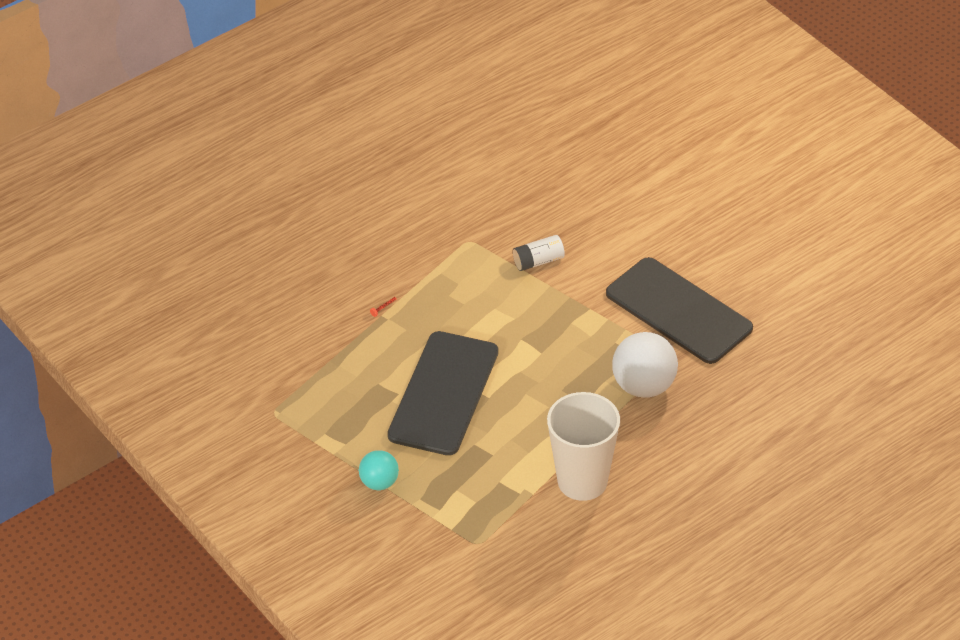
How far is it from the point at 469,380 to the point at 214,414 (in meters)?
0.26

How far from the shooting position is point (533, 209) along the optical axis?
9.763ft

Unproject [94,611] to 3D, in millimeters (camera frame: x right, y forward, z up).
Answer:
(-477, 3367, -360)

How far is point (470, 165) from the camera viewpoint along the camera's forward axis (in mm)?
3024

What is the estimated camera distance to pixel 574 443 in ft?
8.88

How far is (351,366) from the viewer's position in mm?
2823

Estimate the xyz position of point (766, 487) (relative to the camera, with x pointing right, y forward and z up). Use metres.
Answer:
(0.285, 2.705, -0.166)

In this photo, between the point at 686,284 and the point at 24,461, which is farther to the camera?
the point at 24,461

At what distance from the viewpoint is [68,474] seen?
349.0 centimetres

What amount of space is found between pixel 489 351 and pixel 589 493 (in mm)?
217

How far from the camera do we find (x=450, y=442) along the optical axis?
274.0 centimetres

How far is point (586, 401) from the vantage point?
2.67m

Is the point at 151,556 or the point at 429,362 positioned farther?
the point at 151,556

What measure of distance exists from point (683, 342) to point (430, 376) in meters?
0.27

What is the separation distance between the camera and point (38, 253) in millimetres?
2943

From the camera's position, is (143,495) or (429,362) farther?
(143,495)
